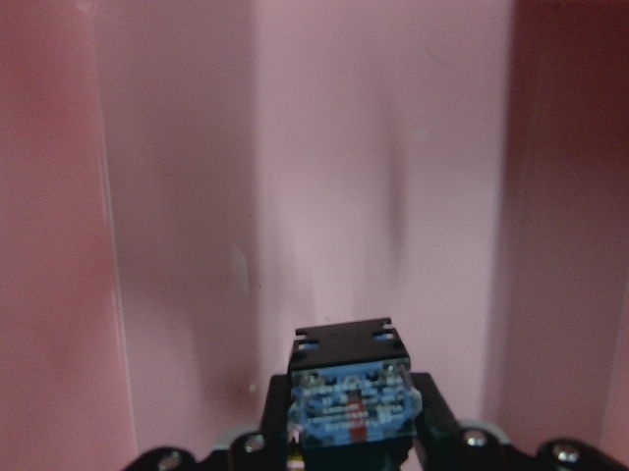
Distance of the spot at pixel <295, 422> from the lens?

5.1 inches

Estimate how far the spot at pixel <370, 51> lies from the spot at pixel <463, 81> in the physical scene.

1.4 inches

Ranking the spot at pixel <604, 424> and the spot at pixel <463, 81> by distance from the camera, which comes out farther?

the spot at pixel <604, 424>

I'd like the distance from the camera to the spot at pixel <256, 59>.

6.5 inches

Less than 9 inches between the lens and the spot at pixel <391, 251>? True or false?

true

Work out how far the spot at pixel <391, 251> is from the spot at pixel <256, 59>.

3.5 inches

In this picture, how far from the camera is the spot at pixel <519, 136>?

6.9 inches

